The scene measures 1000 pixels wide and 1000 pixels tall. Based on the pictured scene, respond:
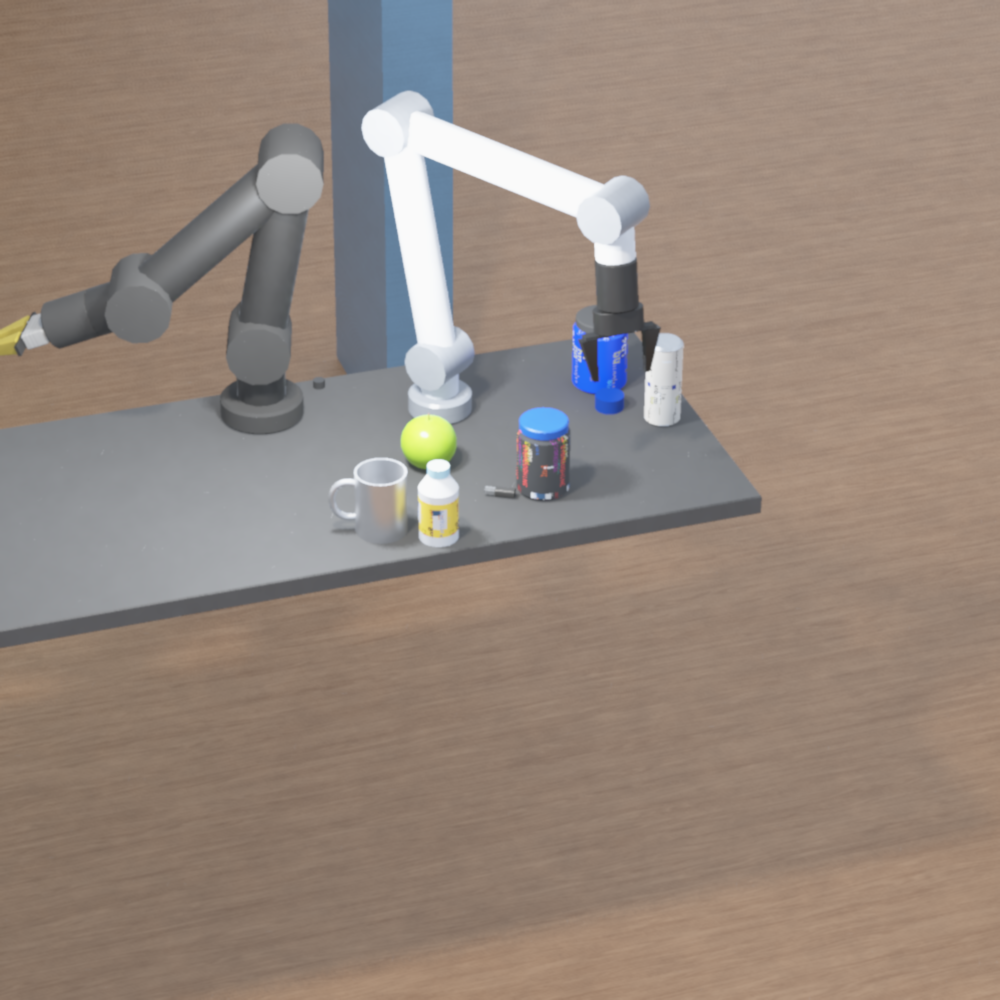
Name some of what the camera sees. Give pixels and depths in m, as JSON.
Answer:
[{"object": "plug", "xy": [500, 491], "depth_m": 4.206}, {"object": "cylinder", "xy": [609, 401], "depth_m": 4.403}]

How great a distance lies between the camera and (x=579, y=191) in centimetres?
408.5

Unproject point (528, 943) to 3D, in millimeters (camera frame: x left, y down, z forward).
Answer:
(-45, 702, 4673)

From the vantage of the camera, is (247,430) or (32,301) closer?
(247,430)

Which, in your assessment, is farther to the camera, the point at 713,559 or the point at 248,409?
the point at 713,559

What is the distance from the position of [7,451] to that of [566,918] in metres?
1.183

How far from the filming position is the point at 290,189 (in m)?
4.156

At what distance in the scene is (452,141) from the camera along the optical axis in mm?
4154

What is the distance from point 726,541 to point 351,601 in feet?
2.435

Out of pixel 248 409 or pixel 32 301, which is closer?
pixel 248 409

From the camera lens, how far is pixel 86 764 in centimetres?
506.0

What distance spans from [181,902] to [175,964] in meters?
0.150

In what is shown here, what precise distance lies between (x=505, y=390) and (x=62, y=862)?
111.0 cm

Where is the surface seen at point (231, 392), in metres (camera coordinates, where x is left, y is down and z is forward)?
(0.399, -0.160, 4.392)

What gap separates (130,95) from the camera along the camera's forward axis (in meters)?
7.402

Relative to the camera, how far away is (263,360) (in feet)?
14.107

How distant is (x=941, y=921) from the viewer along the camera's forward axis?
4726 millimetres

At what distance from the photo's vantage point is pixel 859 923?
4.720m
